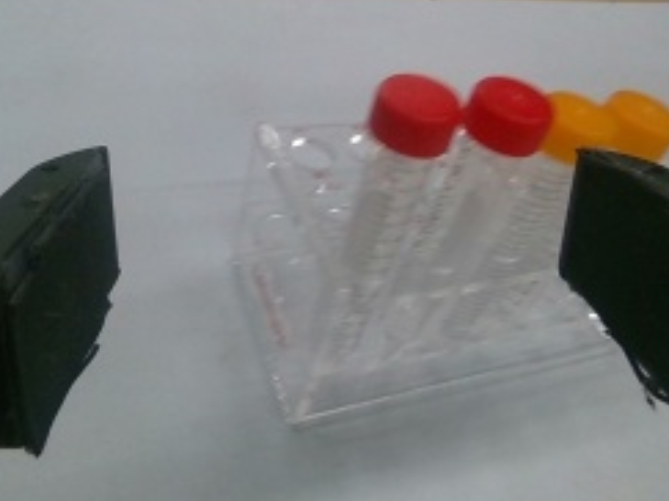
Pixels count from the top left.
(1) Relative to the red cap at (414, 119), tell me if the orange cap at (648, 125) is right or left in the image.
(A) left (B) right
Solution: B
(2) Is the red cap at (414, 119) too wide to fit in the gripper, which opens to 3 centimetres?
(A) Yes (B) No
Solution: B
